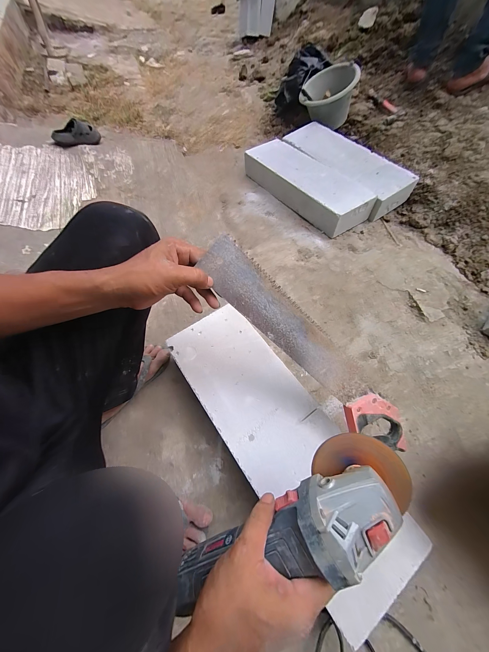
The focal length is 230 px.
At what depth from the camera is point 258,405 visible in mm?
473

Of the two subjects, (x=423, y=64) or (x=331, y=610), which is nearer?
(x=331, y=610)

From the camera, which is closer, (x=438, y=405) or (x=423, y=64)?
(x=438, y=405)

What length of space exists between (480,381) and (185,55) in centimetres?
277.6

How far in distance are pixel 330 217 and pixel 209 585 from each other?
0.93 metres

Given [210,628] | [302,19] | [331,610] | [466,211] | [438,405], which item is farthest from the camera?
[302,19]

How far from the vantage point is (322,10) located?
4.791ft

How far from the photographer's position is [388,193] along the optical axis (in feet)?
2.67

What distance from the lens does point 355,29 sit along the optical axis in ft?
4.28

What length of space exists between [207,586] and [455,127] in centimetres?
151.7

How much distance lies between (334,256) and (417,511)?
0.71 meters

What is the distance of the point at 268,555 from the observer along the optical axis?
0.21m

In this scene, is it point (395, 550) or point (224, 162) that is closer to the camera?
point (395, 550)

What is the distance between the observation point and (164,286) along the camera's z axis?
0.27 m

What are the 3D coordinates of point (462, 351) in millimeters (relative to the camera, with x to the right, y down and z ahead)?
(603, 70, 631)

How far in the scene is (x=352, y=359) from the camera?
16.06 inches

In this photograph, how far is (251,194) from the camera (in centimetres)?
101.7

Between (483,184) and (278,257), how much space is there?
0.76m

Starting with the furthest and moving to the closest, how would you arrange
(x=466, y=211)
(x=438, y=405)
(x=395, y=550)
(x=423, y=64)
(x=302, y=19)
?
(x=302, y=19)
(x=423, y=64)
(x=466, y=211)
(x=438, y=405)
(x=395, y=550)

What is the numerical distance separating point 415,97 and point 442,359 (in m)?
1.20

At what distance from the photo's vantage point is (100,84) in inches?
56.48

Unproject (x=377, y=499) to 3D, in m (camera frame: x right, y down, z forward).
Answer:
(0.120, 0.156, 0.206)

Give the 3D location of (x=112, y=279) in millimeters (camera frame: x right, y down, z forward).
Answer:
(-150, -52, 259)
